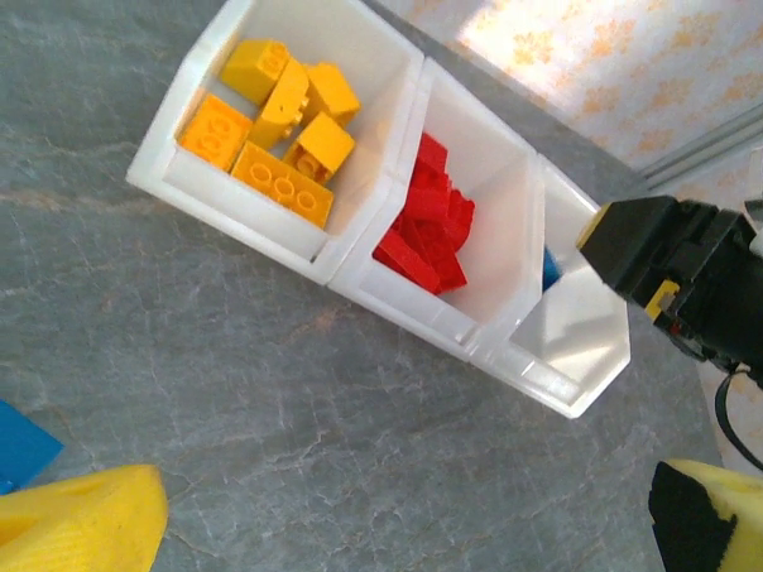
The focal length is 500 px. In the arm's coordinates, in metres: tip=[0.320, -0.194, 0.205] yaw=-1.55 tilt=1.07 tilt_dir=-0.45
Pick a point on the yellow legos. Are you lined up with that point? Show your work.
Yellow legos: pixel (273, 126)
Where the gripper would land if it went straight down: (146, 520)
Gap right in the picture: about 0.021 m
Gap up in the picture: about 0.229 m
Picture right, in the arm's axes = (cos(yaw), sin(yaw)) = (cos(-1.55), sin(-1.55)) = (0.021, -1.000)
Picture up, in the arm's axes = (-sin(yaw), cos(yaw)) = (1.000, 0.021)
Move = gap right * picture right + gap up * picture up = 0.021 * (0.021, -1.000) + 0.229 * (1.000, 0.021) = (0.229, -0.016) m
Goal = tip + move = (0.320, -0.194) + (0.229, -0.016) = (0.549, -0.210) m
Length of the move = sqrt(0.229^2 + (-0.016)^2) = 0.230 m
Lined up (within 0.02 m)? 0.230 >= 0.02, so no
